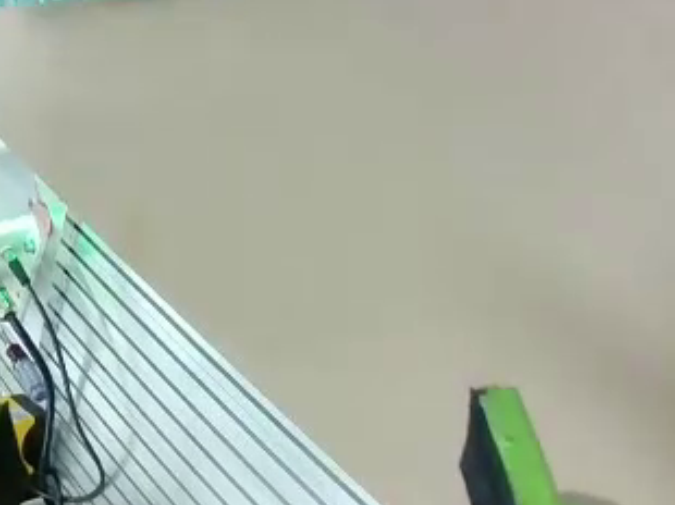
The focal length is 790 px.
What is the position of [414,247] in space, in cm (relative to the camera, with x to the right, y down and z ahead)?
(3.7, -0.2, 37.1)

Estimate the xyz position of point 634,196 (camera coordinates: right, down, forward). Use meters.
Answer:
(0.119, -0.021, 0.299)

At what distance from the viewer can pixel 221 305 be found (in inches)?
18.24

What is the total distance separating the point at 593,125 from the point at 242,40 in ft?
0.68

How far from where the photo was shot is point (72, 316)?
835 mm

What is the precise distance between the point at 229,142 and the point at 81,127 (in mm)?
156

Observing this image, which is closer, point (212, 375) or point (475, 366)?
point (475, 366)

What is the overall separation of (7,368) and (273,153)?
70.8cm

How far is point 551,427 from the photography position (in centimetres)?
33.5

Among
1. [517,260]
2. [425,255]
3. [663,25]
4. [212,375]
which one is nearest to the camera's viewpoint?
[663,25]

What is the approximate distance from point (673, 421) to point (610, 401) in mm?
29

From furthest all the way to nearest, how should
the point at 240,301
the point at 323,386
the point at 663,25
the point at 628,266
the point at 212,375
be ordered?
the point at 212,375 > the point at 240,301 > the point at 323,386 > the point at 628,266 > the point at 663,25

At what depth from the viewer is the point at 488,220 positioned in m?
0.34

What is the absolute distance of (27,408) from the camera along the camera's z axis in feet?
2.98

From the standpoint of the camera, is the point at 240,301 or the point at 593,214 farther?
the point at 240,301

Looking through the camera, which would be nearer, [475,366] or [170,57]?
[475,366]

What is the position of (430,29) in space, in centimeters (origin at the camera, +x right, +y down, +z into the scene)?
(4.4, -10.1, 34.9)

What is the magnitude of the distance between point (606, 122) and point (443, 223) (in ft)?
0.30

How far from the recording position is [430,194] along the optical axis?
0.36m

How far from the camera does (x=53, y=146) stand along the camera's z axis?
1.859 ft

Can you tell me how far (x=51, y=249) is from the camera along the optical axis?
83.8 cm

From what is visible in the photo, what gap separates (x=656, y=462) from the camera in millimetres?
304

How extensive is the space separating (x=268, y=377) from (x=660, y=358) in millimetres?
225
